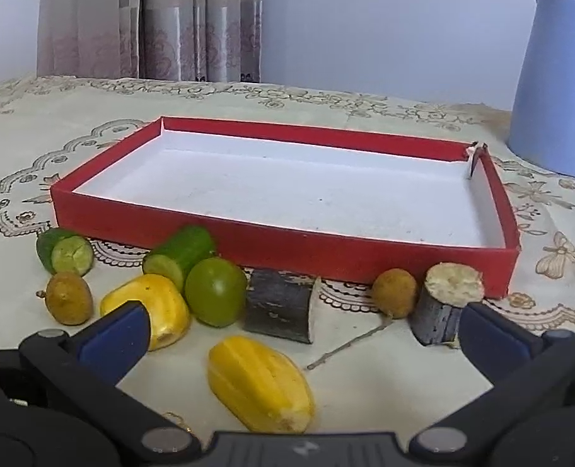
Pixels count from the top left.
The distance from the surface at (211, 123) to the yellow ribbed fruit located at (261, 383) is 13.1 inches.
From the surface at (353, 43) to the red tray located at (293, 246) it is 46.3 inches.
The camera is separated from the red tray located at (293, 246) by 11.0 inches.
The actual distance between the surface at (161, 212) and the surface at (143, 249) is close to 1.7 inches.
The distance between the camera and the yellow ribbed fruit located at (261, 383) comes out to 7.3 inches.
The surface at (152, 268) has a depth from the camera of 10.3 inches.
